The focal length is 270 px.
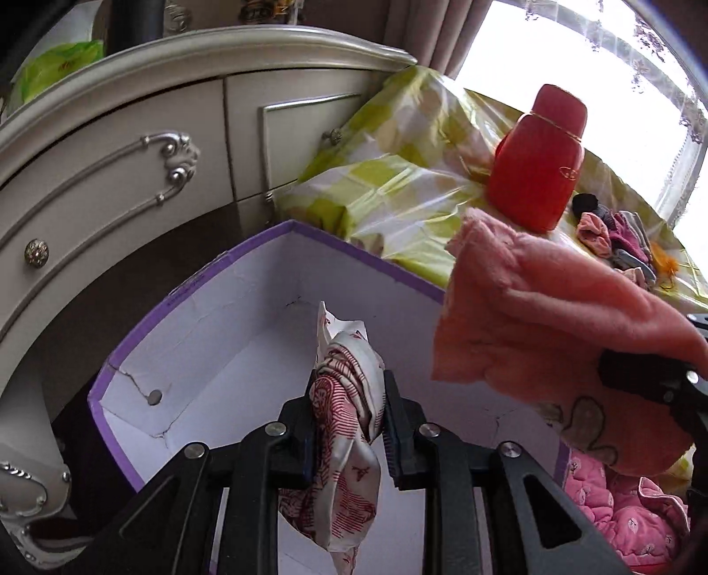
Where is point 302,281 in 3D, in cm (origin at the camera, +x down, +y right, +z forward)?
(-2.4, -5.1, 29.6)

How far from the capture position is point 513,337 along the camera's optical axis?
0.09 m

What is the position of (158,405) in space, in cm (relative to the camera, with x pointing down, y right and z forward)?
(9.4, -17.7, 19.4)

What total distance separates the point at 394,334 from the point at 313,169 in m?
0.23

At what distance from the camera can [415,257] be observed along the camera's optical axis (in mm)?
241

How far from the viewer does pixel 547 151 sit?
0.25 meters

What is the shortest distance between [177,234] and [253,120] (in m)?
0.15

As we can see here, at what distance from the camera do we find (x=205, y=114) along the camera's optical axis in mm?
187

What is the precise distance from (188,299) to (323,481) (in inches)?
7.43

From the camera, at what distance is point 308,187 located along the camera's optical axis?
26.3 centimetres

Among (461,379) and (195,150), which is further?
(195,150)

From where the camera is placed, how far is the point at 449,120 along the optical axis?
1.162 feet

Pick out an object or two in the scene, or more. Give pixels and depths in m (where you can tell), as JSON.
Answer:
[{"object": "fleece", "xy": [553, 310], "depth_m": 0.076}, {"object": "red-and-white patterned cloth", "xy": [350, 478], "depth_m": 0.072}, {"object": "cream dresser", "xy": [111, 155]}]

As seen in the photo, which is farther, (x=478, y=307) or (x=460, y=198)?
(x=460, y=198)

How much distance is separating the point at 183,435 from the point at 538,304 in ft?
0.94

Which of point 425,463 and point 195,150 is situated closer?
point 425,463

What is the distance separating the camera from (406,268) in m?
0.24

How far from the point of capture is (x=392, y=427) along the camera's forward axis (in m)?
0.08
